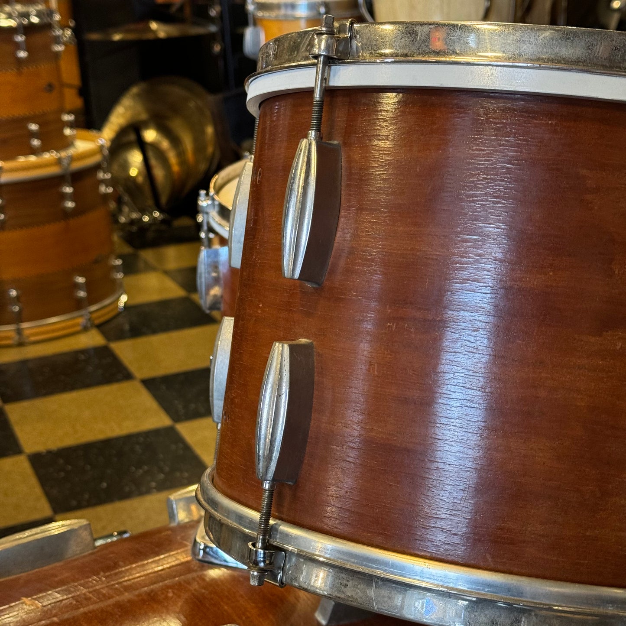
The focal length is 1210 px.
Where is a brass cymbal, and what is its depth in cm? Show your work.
Position in the image: (161, 139)
Edges: (140, 208), (178, 77)
Size in the image = sqrt((178 - 140)^2 + (208 - 77)^2) = 136 px
Physical size ≈ 38.2 cm
Depth = focal length * physical size / size in the image = 1210 * 38.2 / 136 = 339.9 cm
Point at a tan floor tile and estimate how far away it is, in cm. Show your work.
Position in the image: (84, 416)
Edges: (13, 426), (160, 407)
Size in the image = sqrt((160 - 13)^2 + (426 - 407)^2) = 148 px
Physical size ≈ 27.7 cm
Depth = focal length * physical size / size in the image = 1210 * 27.7 / 148 = 226.5 cm
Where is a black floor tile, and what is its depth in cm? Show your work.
Position in the image: (116, 469)
Edges: (39, 480), (196, 456)
Size in the image = sqrt((196 - 39)^2 + (480 - 456)^2) = 159 px
Physical size ≈ 27.4 cm
Depth = focal length * physical size / size in the image = 1210 * 27.4 / 159 = 208.5 cm
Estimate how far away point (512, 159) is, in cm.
107.8
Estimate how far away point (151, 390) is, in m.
2.38
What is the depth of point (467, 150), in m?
1.08
